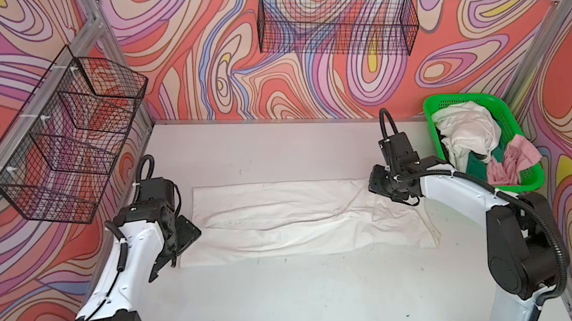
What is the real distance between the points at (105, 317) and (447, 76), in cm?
109.3
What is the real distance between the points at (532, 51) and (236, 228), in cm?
98.8
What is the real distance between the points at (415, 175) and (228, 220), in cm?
53.0
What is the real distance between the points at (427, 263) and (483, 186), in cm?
39.4
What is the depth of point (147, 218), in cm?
58.0
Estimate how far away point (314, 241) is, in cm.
94.7
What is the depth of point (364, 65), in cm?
113.7
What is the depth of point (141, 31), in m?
1.023
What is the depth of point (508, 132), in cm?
112.5
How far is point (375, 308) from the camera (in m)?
0.842
